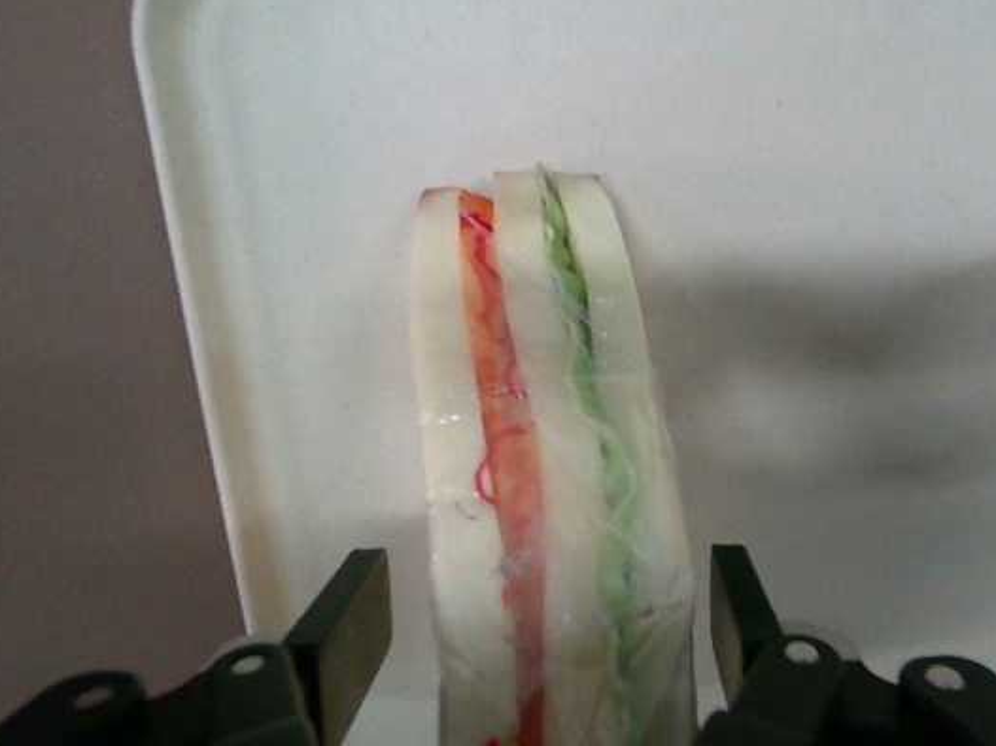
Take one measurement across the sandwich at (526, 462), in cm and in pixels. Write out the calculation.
Physical size ≈ 4.6 cm
Endpoints: (423, 470), (674, 452)
Size in pixels = sqrt((674 - 423)^2 + (470 - 452)^2) = 252 px
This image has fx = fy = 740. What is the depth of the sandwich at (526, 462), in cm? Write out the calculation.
Distance from the camera = focal length * physical size / size in pixels = 740 * 4.6 / 252 = 13.5 cm
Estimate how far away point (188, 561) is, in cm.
21.4
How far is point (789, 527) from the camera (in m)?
0.202
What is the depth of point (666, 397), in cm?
19.7
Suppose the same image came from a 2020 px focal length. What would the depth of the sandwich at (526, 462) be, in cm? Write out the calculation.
Distance from the camera = focal length * physical size / size in pixels = 2020 * 4.6 / 252 = 36.9 cm
